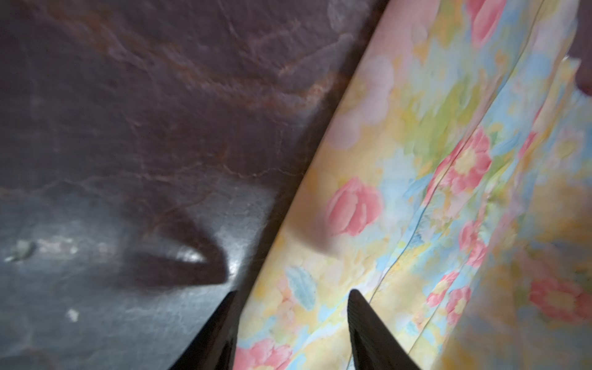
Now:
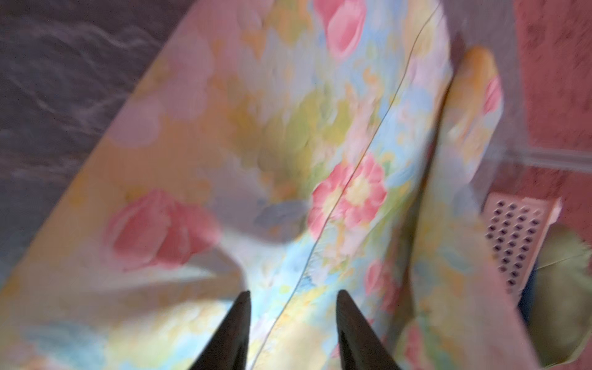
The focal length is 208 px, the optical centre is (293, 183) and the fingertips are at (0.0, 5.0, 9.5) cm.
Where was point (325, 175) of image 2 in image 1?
[449, 152]
